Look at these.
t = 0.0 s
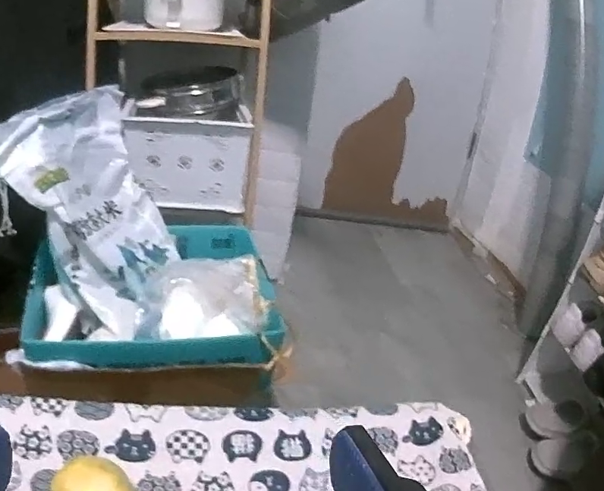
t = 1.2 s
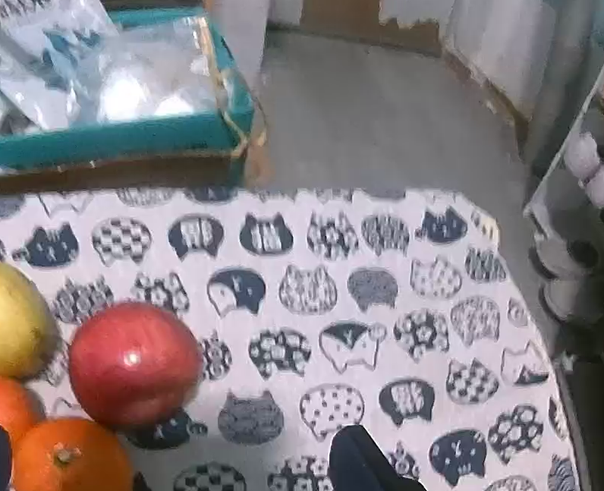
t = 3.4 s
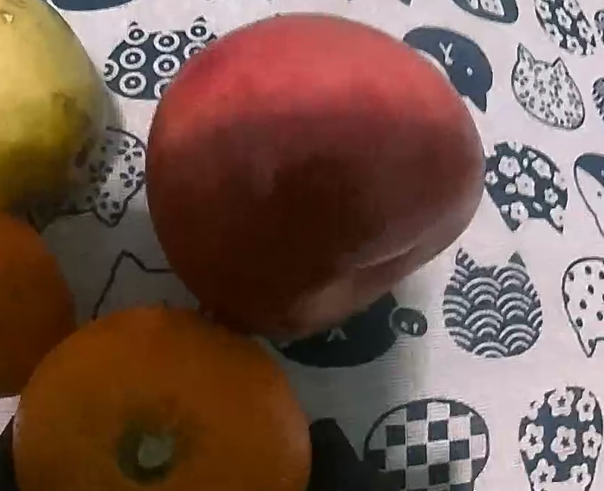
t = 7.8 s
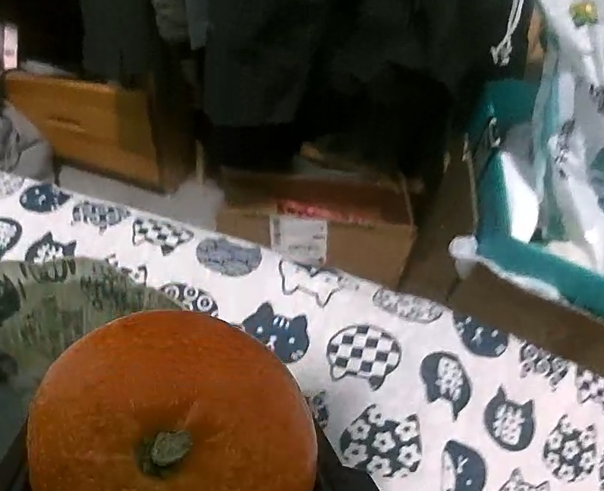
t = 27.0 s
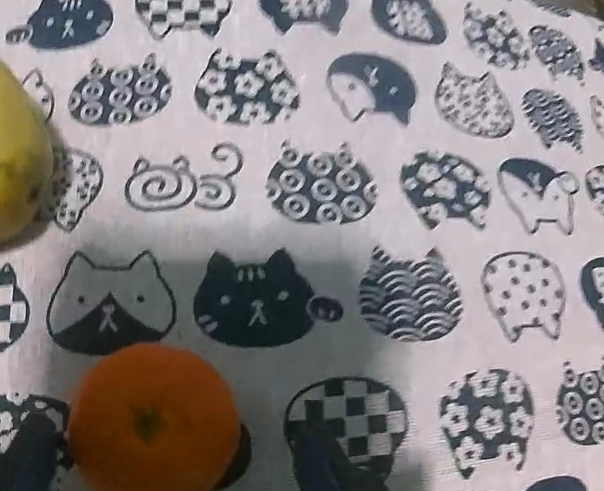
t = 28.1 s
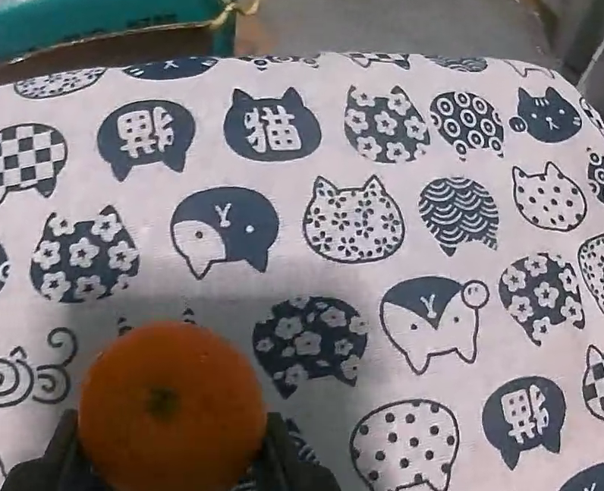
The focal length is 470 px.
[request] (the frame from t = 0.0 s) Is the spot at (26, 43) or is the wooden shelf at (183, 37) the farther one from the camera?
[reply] The wooden shelf at (183, 37).
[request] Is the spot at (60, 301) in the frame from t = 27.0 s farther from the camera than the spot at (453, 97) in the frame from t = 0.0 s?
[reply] No.
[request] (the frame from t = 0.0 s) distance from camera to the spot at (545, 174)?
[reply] 1.53 m.
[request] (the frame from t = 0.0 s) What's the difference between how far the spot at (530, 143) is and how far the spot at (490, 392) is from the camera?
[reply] 0.41 m.
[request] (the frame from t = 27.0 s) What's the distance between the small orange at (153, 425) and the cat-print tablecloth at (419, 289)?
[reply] 0.11 m.
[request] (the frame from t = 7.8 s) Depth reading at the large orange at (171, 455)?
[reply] 0.07 m.
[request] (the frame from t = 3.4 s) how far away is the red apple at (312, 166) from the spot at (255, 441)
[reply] 0.05 m.
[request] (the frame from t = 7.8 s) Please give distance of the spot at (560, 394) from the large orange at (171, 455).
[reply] 0.26 m.
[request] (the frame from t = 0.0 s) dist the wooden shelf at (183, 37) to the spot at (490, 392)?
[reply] 1.10 m.
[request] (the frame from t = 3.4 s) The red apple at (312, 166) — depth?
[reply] 0.07 m.
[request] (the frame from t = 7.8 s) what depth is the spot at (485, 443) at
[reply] 0.23 m.
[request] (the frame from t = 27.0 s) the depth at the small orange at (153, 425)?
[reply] 0.10 m.
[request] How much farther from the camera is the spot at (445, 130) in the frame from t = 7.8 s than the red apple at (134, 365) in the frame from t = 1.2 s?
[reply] 0.32 m.
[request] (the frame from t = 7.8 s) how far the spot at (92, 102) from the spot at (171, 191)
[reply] 0.22 m.
